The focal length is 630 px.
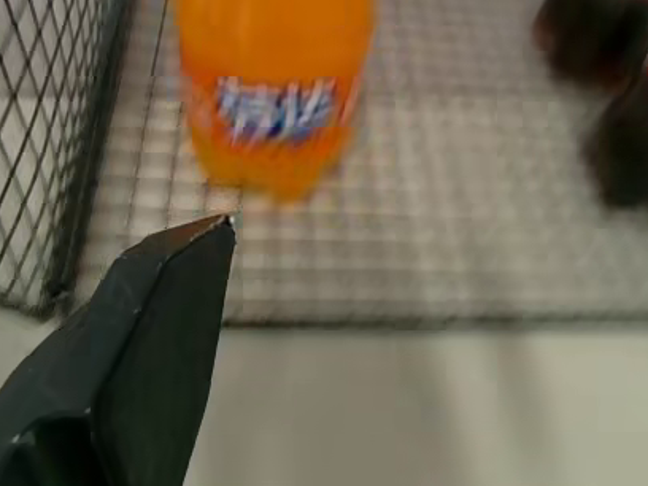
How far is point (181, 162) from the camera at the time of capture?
0.827 feet

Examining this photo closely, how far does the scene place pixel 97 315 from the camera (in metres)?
0.07

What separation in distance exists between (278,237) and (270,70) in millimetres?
77

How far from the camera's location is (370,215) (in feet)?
0.82

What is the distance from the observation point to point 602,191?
266 millimetres

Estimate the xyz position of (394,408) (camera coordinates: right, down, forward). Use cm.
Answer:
(2.3, 5.4, 20.7)

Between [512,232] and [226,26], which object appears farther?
[512,232]

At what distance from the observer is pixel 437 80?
301mm

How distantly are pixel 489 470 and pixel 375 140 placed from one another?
14.3 cm

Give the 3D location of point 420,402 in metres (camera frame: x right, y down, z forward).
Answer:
(0.032, 0.053, 0.209)

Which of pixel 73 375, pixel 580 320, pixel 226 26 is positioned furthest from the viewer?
pixel 580 320

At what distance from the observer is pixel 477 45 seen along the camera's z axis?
31.9 cm

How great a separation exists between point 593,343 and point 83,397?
20.5 centimetres

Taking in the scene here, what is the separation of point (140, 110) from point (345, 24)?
0.391ft

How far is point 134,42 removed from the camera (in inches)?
11.24

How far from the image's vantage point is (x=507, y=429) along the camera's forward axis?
0.21m

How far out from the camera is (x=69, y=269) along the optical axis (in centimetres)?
22.0

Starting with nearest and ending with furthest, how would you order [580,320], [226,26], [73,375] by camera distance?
[73,375], [226,26], [580,320]

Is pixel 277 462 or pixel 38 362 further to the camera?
pixel 277 462

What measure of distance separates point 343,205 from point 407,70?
0.09m

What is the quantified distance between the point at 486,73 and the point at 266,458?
21.2 centimetres

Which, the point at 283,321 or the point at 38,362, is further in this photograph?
the point at 283,321

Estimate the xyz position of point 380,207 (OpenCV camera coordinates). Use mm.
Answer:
(23, -15, 253)
